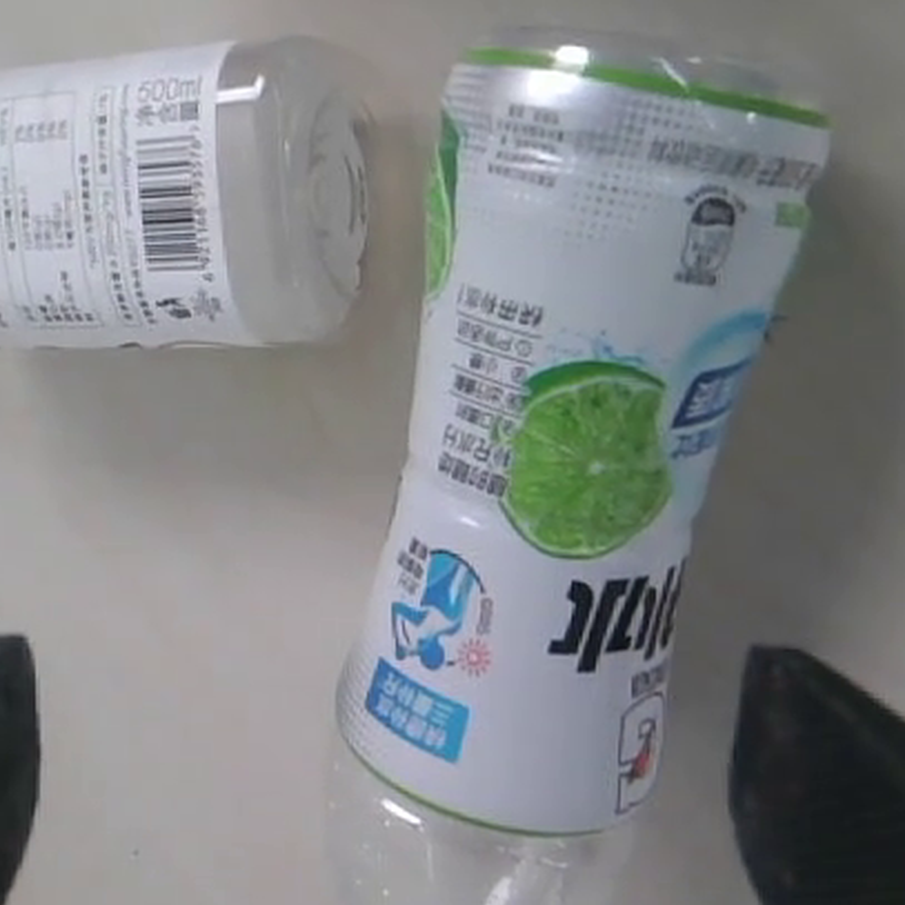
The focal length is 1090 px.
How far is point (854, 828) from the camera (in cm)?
9.4
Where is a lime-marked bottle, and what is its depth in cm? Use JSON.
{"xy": [617, 194], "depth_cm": 17.5}
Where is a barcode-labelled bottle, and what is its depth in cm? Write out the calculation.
Position in the image: (147, 199)
Opposite edges: (21, 70), (26, 346)
Size in the image = √((26 - 21)² + (346 - 70)²) = 276 px
Actual size ≈ 5.7 cm
Depth = focal length × actual size / size in the image = 1090 × 5.7 / 276 = 22.5 cm
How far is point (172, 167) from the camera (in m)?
0.209
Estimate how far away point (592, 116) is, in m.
0.174
